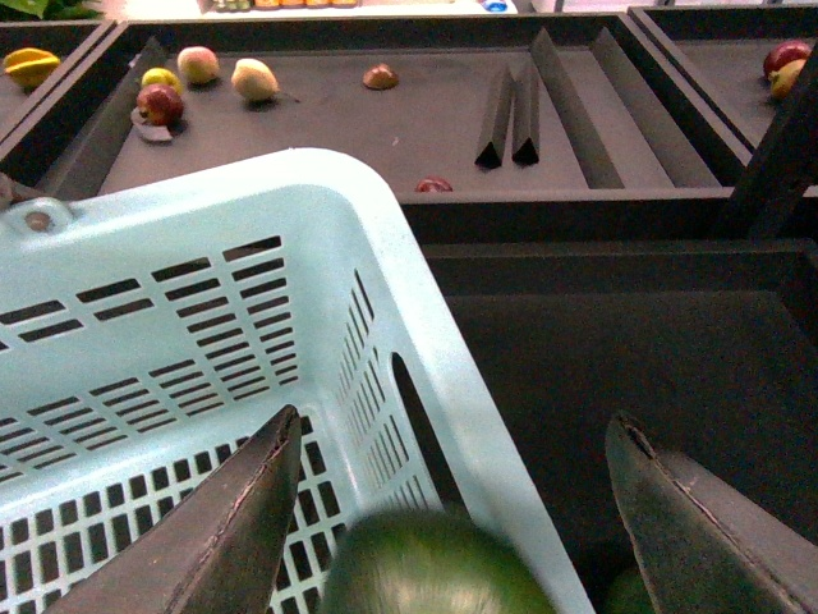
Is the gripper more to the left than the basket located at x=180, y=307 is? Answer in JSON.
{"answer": false}
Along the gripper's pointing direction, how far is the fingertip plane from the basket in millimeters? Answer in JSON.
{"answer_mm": 131}
